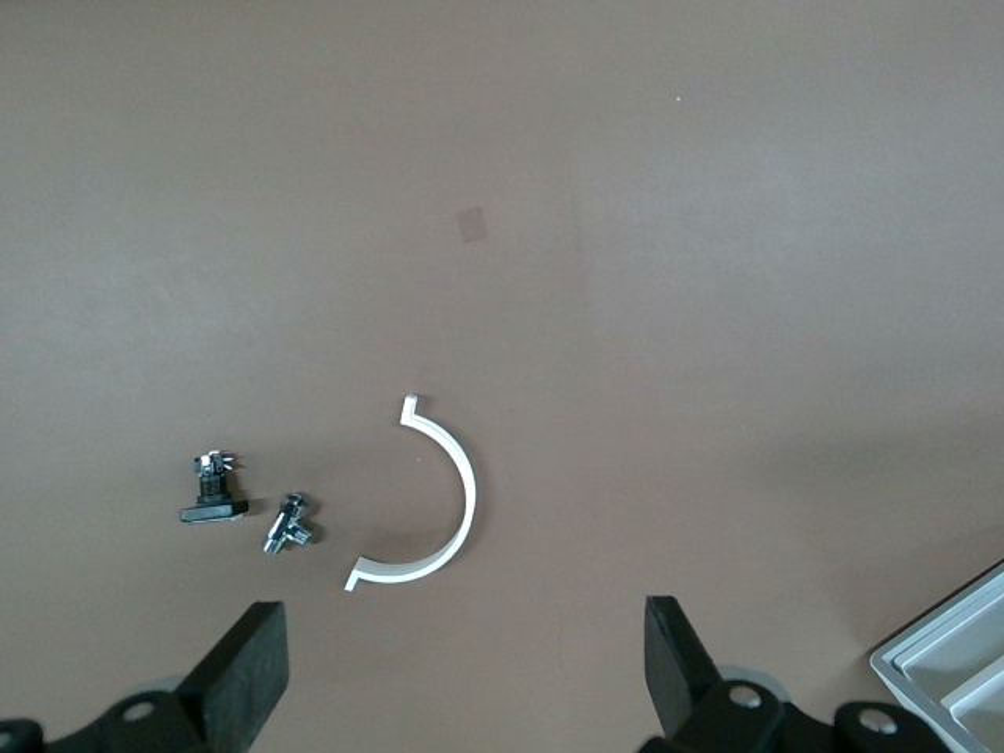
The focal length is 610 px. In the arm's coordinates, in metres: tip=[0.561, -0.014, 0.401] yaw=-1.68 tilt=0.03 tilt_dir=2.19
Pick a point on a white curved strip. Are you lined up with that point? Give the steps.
White curved strip: pixel (371, 571)
Where the gripper would land: (507, 402)
Offset right in the picture: about -0.131 m
Offset up in the picture: about -0.159 m
Picture right, in the arm's axes = (cos(yaw), sin(yaw)) = (cos(-1.68), sin(-1.68)) = (-0.109, -0.994)
Picture up, in the arm's axes = (-sin(yaw), cos(yaw)) = (0.994, -0.109)
Move = offset right * picture right + offset up * picture up = -0.131 * (-0.109, -0.994) + (-0.159) * (0.994, -0.109) = (-0.144, 0.148) m
Goal = tip + move = (0.561, -0.014) + (-0.144, 0.148) = (0.417, 0.134) m
Length of the move = sqrt((-0.144)^2 + 0.148^2) = 0.206 m
Lined up (within 0.02 m)? 0.206 >= 0.02, so no
